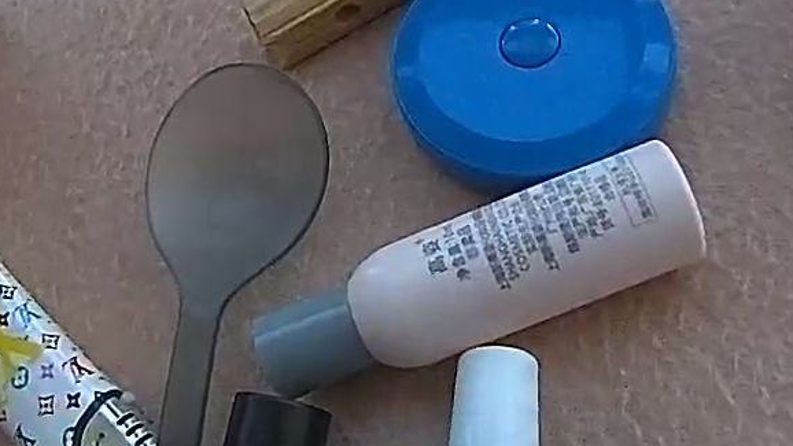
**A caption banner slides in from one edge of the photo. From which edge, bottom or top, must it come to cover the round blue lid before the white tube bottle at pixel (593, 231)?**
Top.

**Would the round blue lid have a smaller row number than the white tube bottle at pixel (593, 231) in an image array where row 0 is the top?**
Yes.

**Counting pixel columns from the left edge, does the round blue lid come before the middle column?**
No.

